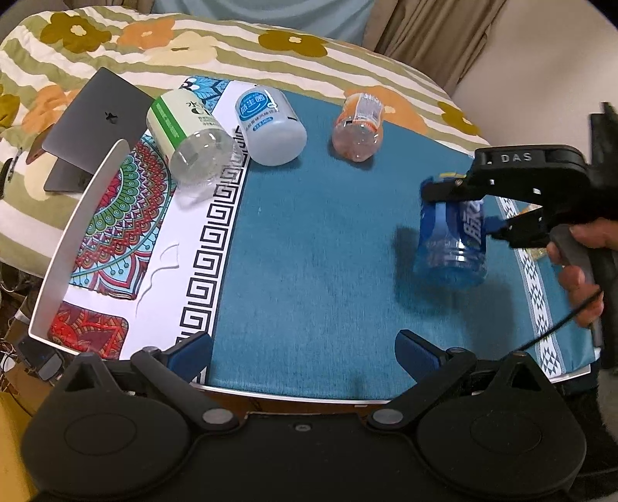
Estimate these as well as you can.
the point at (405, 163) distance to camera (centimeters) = 36.0
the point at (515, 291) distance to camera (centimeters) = 31.5
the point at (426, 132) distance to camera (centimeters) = 77.9
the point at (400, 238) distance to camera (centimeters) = 29.3
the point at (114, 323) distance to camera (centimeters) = 17.7
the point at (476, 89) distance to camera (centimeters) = 104.2
